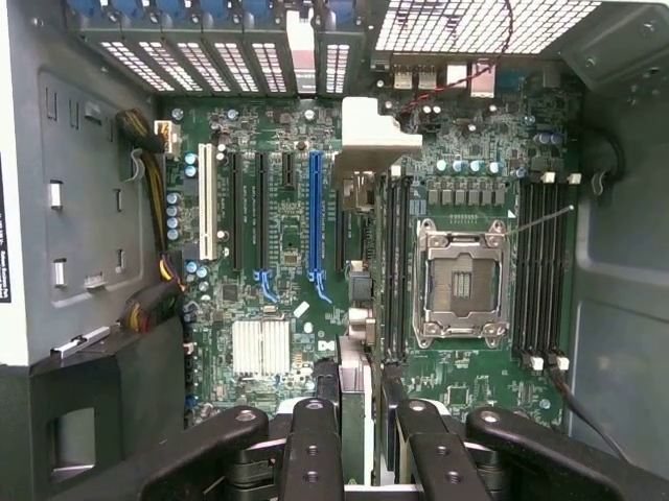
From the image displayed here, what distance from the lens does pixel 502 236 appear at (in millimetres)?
320

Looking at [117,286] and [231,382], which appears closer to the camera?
[117,286]

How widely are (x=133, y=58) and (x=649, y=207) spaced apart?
326 millimetres

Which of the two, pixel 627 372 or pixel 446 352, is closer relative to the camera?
pixel 627 372

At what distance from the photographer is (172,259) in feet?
0.988

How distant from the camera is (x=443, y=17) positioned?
22.6 cm

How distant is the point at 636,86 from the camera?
9.93 inches

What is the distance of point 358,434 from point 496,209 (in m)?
0.248

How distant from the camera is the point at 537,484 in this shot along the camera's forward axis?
0.090m

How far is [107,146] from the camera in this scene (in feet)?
0.801

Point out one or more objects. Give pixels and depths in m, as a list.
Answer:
- gpu (355, 412): 0.126 m

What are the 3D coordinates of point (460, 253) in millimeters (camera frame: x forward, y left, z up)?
(319, -98, 2)

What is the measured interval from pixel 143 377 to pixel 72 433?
0.155ft

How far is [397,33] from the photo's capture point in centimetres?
25.0

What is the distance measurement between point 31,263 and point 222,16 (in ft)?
0.477

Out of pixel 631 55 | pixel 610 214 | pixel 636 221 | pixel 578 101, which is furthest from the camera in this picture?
pixel 578 101

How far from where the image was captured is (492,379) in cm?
33.2

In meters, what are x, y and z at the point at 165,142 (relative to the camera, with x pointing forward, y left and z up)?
(0.286, 0.117, 0.079)
